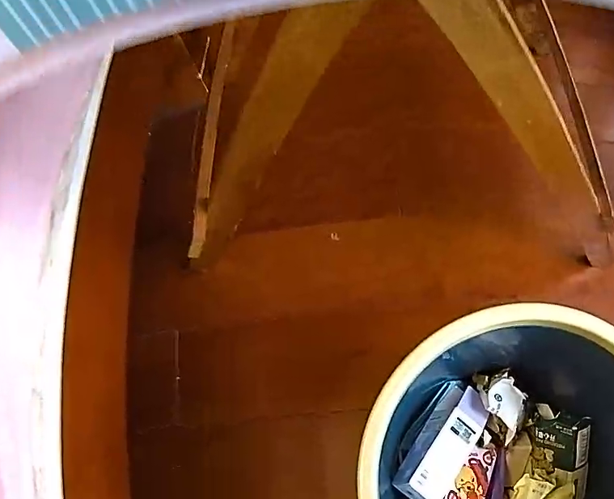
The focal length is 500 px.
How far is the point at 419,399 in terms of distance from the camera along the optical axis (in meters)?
0.375

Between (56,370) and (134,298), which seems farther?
(134,298)

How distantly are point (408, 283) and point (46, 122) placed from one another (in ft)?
1.386

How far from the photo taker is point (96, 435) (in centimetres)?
36.9

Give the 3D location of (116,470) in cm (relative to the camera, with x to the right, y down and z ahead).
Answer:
(-17.7, 18.1, 38.9)

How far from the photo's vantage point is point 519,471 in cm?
39.3

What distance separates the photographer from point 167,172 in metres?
0.699

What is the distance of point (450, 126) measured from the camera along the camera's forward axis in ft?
2.148

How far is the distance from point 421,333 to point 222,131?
1.016 ft

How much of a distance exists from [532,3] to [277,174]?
41.8cm

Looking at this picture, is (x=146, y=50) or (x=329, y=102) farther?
(x=329, y=102)

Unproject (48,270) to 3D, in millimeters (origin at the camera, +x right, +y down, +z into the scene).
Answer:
(-191, 4, 334)

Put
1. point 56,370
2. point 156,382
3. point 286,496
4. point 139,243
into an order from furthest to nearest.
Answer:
point 139,243 > point 156,382 > point 286,496 > point 56,370

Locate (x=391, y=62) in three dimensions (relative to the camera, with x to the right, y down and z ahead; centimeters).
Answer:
(11.3, -29.0, 72.0)

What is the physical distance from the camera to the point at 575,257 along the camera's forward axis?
0.554m

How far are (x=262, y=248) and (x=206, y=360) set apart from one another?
151 millimetres

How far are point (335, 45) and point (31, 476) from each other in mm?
326

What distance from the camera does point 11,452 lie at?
254 mm

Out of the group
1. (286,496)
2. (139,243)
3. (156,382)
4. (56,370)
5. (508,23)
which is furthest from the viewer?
(139,243)

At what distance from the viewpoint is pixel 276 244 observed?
2.041 ft

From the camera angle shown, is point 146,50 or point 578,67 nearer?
point 146,50

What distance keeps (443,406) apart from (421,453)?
0.047 m

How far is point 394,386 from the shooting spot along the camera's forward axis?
302 mm
